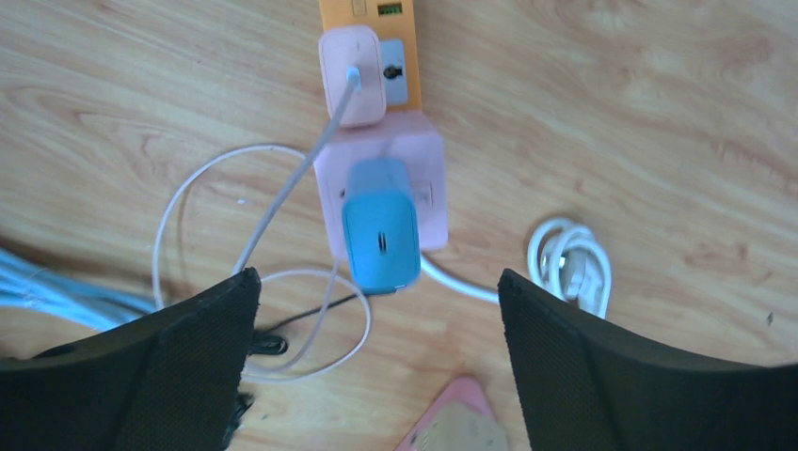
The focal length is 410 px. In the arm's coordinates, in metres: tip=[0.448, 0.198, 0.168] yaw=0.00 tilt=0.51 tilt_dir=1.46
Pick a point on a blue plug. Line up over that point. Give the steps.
Blue plug: at (380, 225)
Where the gripper would land: (378, 259)
Error right in the picture ≈ 0.001 m
Error up in the picture ≈ 0.014 m
Picture right, in the arm's axes = (cos(yaw), sin(yaw)) = (cos(0.00), sin(0.00)) = (1.000, 0.000)
Picture up, in the arm's axes = (-sin(yaw), cos(yaw)) = (0.000, 1.000)
Move = error right × picture right + error up × picture up = 0.001 × (1.000, 0.000) + 0.014 × (0.000, 1.000) = (0.001, 0.014) m
Target = tip + move = (0.448, 0.198) + (0.001, 0.014) = (0.449, 0.212) m
Distance to move = √(0.001² + 0.014²) = 0.014 m
Lined up before moving (within 0.02 m)? 0.014 < 0.02, so yes
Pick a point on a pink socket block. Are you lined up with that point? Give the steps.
Pink socket block: at (403, 138)
Where the gripper would land: (378, 259)
Error right in the picture ≈ 0.012 m
Error up in the picture ≈ 0.042 m
Picture right, in the arm's axes = (cos(yaw), sin(yaw)) = (cos(0.00), sin(0.00)) = (1.000, 0.000)
Picture up, in the arm's axes = (-sin(yaw), cos(yaw)) = (0.000, 1.000)
Move = error right × picture right + error up × picture up = 0.012 × (1.000, 0.000) + 0.042 × (0.000, 1.000) = (0.012, 0.042) m
Target = tip + move = (0.448, 0.198) + (0.012, 0.042) = (0.460, 0.240) m
Distance to move = √(0.012² + 0.042²) = 0.044 m
Lined up (within 0.02 m)? 0.044 ≥ 0.02, so no
